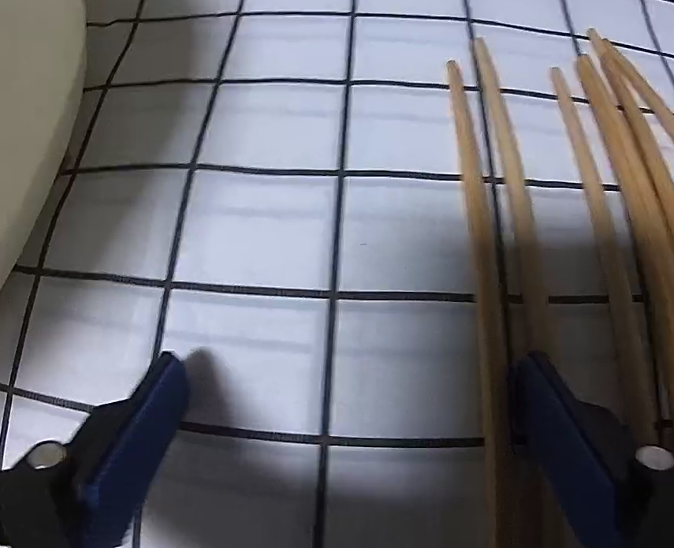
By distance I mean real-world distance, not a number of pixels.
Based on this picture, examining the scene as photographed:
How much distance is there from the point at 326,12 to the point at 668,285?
161 millimetres

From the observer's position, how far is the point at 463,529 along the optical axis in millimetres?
105

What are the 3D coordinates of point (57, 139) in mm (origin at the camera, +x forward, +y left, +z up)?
(132, 90, 41)

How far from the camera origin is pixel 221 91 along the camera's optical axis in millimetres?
160

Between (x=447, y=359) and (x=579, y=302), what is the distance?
0.140ft

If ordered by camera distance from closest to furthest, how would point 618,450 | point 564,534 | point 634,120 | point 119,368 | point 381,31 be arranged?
1. point 618,450
2. point 564,534
3. point 119,368
4. point 634,120
5. point 381,31

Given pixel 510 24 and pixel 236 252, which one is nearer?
pixel 236 252

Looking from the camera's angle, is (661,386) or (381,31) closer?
(661,386)

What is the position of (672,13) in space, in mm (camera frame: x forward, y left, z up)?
(171, -167, 125)

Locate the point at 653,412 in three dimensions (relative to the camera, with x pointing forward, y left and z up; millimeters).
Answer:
(112, -89, -42)

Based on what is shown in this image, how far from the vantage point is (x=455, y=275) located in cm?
13.1

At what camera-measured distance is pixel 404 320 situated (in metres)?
0.127

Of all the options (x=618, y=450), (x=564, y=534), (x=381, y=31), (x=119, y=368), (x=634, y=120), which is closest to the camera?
(x=618, y=450)

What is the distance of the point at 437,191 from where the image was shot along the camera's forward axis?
141mm

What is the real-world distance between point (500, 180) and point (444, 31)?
71mm

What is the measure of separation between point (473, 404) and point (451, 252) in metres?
0.043

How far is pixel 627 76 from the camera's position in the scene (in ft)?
0.523

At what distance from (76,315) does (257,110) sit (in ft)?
0.291

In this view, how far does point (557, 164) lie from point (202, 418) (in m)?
0.132

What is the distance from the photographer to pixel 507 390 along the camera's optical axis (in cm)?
11.8

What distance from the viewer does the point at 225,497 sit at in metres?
0.110

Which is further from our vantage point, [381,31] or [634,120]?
[381,31]

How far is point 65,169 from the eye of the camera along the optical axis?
15.0 cm
